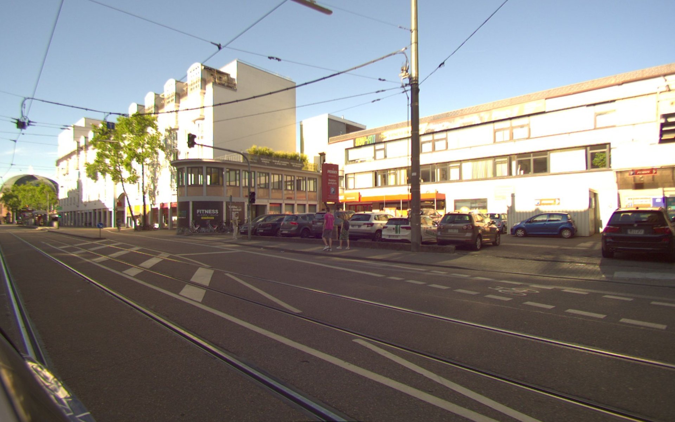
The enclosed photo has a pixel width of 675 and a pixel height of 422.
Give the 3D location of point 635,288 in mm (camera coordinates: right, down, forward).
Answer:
(6617, 1663, 7668)

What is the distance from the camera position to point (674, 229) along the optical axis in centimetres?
1037

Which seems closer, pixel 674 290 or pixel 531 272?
pixel 674 290

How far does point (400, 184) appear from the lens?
3768 cm

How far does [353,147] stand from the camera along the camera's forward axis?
41266 mm

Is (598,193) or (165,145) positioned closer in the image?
(598,193)

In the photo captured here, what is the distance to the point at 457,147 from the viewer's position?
33329 mm

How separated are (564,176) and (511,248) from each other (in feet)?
51.4

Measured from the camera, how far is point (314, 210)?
1641 inches

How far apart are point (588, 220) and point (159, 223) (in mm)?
47244

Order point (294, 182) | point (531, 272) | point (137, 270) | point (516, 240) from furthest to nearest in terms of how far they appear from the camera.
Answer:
point (294, 182)
point (516, 240)
point (137, 270)
point (531, 272)

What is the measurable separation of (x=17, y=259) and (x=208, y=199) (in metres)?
17.5

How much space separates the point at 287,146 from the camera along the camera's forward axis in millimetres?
46128

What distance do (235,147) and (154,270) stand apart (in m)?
31.3

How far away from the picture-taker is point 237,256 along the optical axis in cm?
1581

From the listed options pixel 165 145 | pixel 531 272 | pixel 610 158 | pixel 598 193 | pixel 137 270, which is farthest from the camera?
pixel 165 145

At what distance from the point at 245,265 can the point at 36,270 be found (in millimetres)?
6577

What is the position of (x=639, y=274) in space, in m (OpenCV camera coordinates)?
(8.10, 1.64, 9.24)

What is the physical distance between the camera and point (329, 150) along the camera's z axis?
145ft

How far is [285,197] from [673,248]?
31849 mm

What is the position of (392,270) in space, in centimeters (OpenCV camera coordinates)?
(188, 185, 1090)

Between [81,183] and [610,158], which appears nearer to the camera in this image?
[610,158]

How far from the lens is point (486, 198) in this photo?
31063 millimetres
